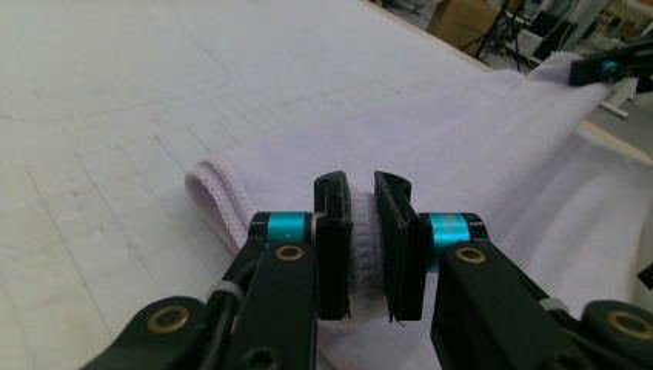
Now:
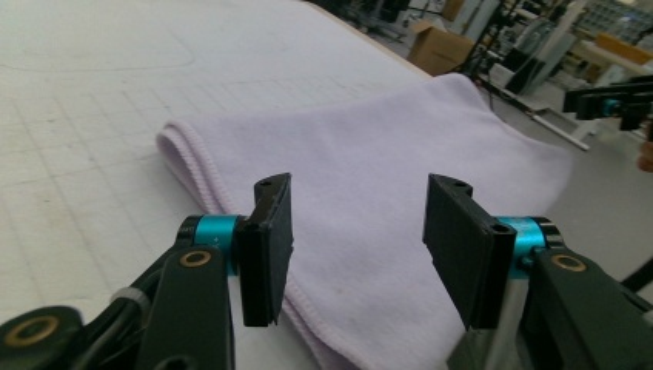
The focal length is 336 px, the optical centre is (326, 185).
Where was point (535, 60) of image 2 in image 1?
[566, 23]
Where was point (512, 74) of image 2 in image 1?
[540, 40]
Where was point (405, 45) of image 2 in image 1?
[423, 17]
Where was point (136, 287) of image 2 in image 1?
on the gripper
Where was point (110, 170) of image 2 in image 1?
[154, 260]
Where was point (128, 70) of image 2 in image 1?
[157, 103]
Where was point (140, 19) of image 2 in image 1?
[162, 31]
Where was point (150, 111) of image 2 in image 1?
[190, 160]
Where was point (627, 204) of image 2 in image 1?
out of view
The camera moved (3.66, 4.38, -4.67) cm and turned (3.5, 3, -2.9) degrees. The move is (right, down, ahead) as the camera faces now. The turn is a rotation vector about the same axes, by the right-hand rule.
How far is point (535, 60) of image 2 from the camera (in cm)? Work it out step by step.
Same point in image 1: (566, 23)
Lens distortion: small
Without the rotation = (566, 23) rotated by (-3.5, -3, 2.9) degrees = (542, 64)
Disparity in x = 542 − 535 = 7 px, too small to triangulate
Estimated depth ≈ 300.4 cm
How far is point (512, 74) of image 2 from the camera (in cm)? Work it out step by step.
Same point in image 1: (540, 40)
Lens distortion: small
Without the rotation = (540, 40) rotated by (-3.5, -3, 2.9) degrees = (518, 78)
Disparity in x = 518 − 512 = 6 px, too small to triangulate
Estimated depth ≈ 298.2 cm
